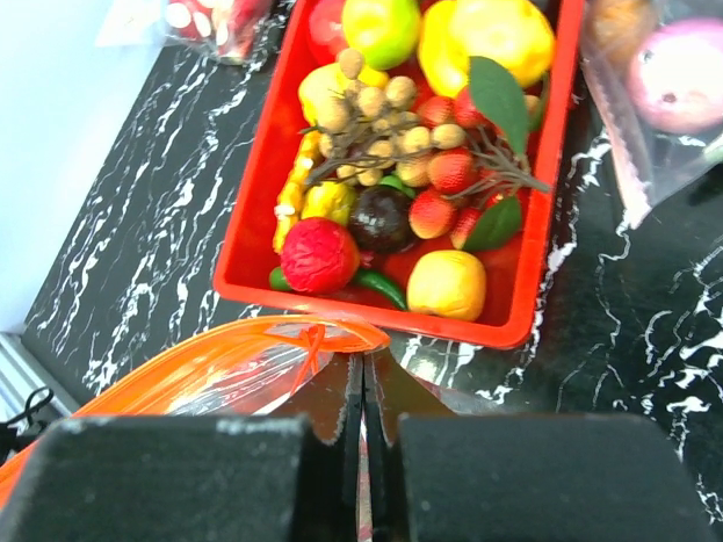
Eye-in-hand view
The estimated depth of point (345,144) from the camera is 14.3 inches.
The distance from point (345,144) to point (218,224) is 10.6 inches.
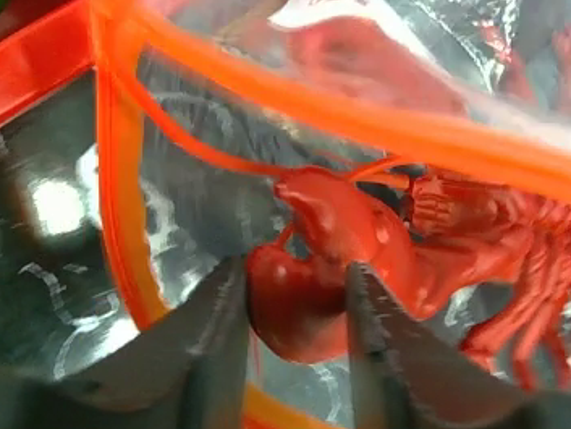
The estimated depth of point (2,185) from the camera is 8.0 inches.
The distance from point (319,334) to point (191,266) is 4.1 inches.
